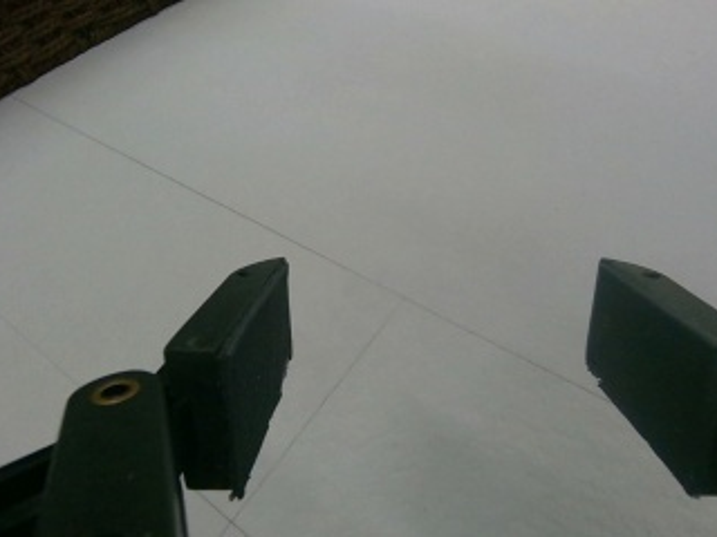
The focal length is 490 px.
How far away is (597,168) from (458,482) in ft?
0.484

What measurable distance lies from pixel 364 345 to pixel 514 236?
75 mm

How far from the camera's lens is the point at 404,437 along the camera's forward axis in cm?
15.2

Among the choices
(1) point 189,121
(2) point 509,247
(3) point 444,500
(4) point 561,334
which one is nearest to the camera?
(3) point 444,500

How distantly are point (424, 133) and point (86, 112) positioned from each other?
0.653 feet

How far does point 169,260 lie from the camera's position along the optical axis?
0.698 feet

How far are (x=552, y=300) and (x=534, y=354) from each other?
2.3 centimetres

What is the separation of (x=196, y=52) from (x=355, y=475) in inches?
11.15

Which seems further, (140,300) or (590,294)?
(140,300)

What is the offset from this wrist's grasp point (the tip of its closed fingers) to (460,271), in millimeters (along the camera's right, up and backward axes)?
(22, 7, -75)

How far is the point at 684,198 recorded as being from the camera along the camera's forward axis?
0.625 feet

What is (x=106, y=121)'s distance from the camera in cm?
28.5

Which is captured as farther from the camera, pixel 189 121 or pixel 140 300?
pixel 189 121

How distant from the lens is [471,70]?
0.265 m

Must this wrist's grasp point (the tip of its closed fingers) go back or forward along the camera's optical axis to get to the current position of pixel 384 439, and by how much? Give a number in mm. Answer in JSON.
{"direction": "forward", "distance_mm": 41}

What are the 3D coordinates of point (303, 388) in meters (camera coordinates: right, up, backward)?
(-0.018, -0.041, -0.167)

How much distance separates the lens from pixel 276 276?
0.097 m

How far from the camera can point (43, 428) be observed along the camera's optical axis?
0.174m

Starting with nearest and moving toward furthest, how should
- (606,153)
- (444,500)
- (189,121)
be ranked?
(444,500) < (606,153) < (189,121)

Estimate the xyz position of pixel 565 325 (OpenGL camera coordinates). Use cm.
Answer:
(7.3, -2.0, -16.5)

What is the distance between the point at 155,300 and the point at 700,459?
0.187m

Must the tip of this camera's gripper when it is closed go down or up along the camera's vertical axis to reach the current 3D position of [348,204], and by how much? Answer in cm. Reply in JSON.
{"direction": "up", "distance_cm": 3.7}

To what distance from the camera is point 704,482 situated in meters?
0.066

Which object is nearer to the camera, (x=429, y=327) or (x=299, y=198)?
(x=429, y=327)

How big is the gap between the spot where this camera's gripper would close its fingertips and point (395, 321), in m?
0.067

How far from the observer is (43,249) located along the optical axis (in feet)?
0.749

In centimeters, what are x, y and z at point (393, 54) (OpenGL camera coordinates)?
(2.1, 12.6, -28.6)
